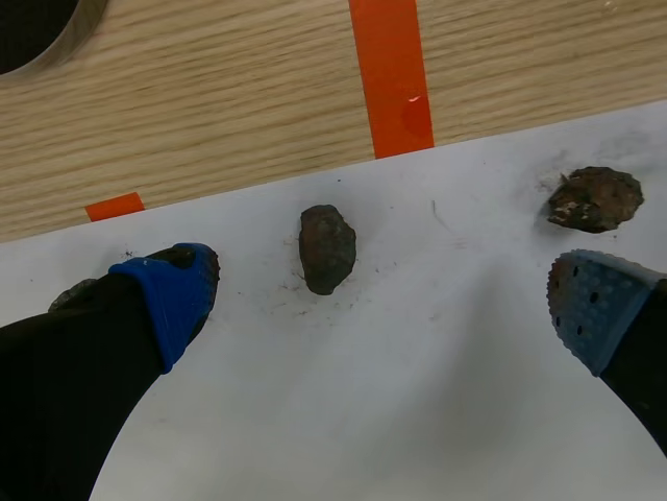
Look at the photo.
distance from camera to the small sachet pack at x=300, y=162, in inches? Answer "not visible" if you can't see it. not visible
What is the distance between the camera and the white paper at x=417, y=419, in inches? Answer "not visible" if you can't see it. 6.9
